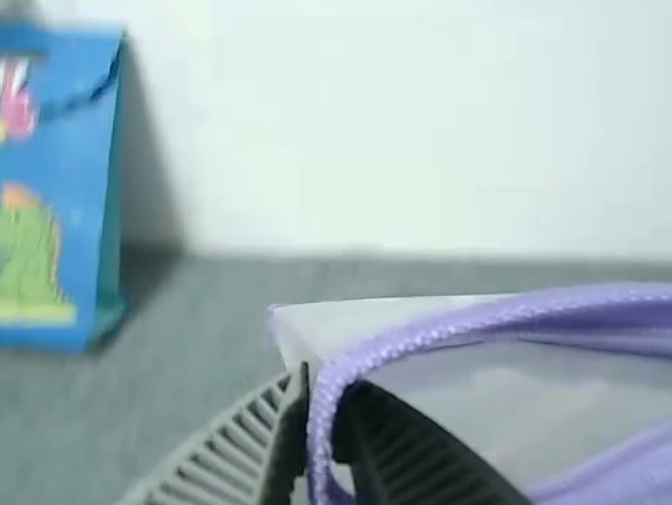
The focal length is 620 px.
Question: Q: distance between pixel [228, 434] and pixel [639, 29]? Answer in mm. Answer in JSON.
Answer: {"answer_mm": 469}

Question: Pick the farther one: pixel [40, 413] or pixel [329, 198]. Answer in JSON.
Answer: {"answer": "pixel [329, 198]"}

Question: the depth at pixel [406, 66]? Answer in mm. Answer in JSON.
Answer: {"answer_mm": 499}

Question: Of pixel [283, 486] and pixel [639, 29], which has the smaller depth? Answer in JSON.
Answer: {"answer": "pixel [283, 486]"}

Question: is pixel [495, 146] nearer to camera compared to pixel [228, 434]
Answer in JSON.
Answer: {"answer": false}

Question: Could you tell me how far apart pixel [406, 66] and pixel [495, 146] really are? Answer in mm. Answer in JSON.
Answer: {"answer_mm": 100}

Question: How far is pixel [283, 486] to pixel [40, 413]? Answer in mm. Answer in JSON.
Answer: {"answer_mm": 419}

